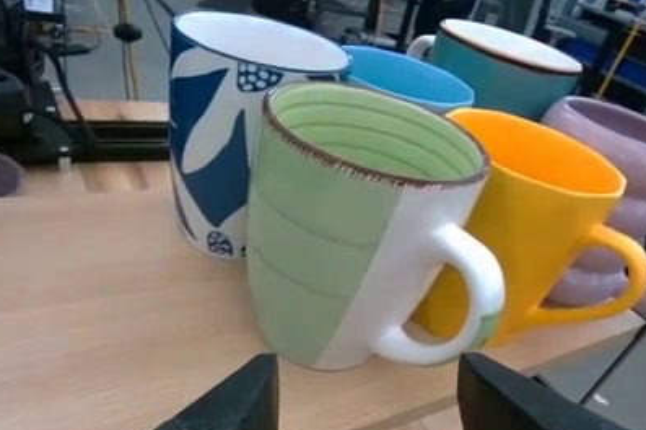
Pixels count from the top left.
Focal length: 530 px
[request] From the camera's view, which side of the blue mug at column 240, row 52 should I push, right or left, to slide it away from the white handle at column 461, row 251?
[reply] right
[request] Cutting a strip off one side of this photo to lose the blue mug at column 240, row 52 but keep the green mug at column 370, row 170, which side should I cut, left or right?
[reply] left
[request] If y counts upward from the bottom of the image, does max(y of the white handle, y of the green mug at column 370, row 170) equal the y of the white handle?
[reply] no
